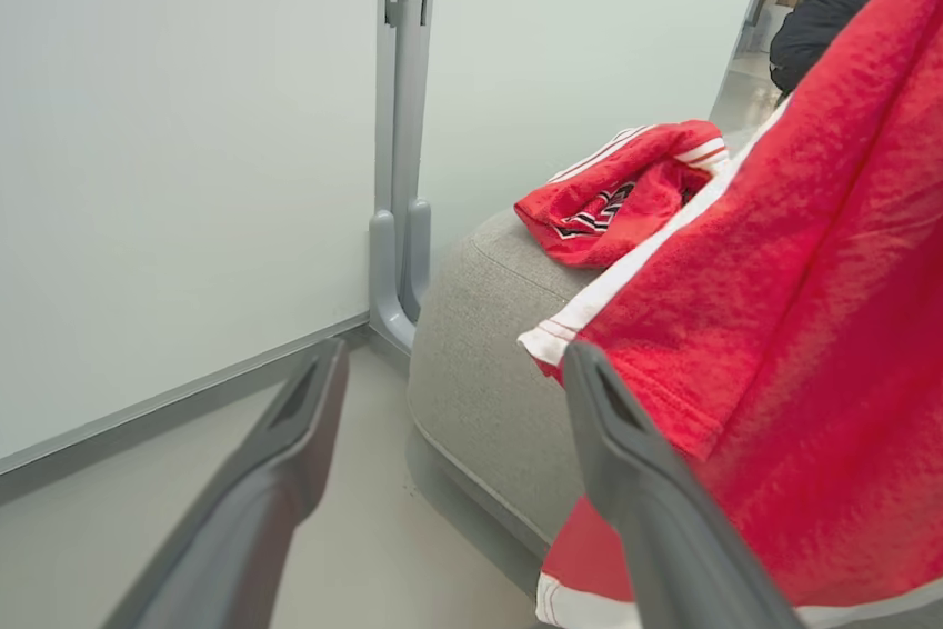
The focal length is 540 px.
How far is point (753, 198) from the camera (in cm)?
21.3
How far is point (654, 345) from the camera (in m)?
0.241
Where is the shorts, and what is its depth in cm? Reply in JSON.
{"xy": [850, 359], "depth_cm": 21.3}
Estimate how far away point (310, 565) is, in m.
0.589
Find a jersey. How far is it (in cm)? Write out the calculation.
Location: (619, 185)
Endpoints: (541, 248), (717, 128)
Size in the image = sqrt((717 - 541)**2 + (248 - 128)**2) = 213 px
Real size ~ 16.3 cm
Distance from the camera = focal length * real size / size in the image = 540 * 16.3 / 213 = 41.3 cm
